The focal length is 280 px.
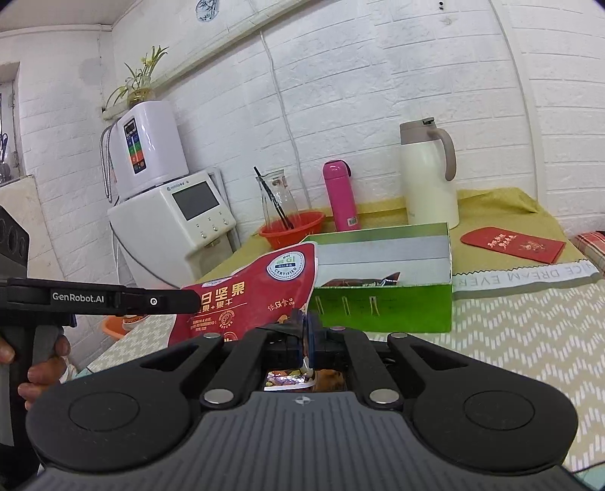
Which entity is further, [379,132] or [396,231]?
[379,132]

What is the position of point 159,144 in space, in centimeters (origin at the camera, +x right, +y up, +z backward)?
(-44.6, 31.4, -75.3)

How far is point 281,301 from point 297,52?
0.762 m

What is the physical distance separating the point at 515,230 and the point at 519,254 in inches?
4.86

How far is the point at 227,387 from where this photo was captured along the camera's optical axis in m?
0.059

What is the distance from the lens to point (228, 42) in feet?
2.244

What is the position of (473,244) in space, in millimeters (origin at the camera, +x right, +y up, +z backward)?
(328, 1, -476)

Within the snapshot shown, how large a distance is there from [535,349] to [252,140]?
2.817ft

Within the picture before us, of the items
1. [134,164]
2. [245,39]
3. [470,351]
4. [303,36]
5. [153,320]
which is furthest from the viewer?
[134,164]

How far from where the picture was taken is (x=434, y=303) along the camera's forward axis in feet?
0.935

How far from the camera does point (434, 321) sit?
11.57 inches

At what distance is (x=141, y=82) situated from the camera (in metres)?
0.740

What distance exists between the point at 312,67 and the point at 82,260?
41.83 inches

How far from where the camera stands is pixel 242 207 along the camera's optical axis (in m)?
0.938

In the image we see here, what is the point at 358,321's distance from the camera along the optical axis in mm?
342

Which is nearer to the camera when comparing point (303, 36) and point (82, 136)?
point (303, 36)

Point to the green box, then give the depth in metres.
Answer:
[382, 306], 0.317 metres

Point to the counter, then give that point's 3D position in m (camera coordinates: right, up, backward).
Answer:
[511, 332], at (0.237, -0.100, -0.247)

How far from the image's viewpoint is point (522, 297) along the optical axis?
0.952 feet
